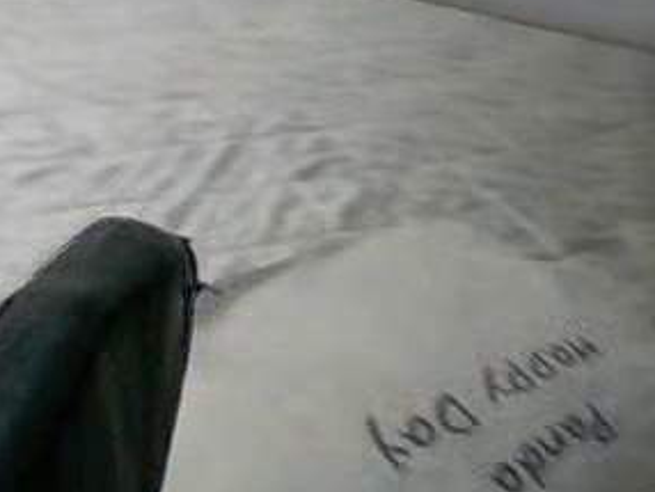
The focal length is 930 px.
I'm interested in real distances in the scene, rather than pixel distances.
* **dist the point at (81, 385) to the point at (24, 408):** 0.5 cm
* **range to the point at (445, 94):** 108.4 cm
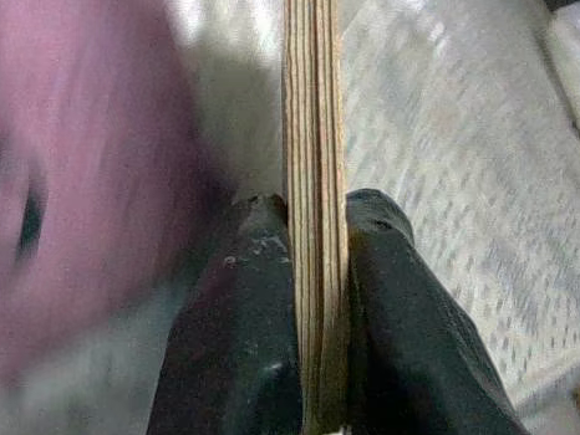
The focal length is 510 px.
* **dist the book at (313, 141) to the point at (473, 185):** 35.4 cm
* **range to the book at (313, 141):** 7.9 cm
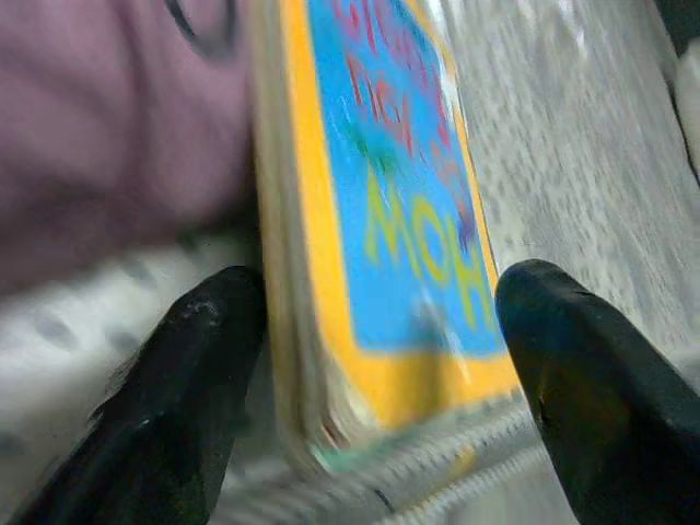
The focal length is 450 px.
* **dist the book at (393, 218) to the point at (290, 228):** 3.9 cm
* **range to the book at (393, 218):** 11.8 cm
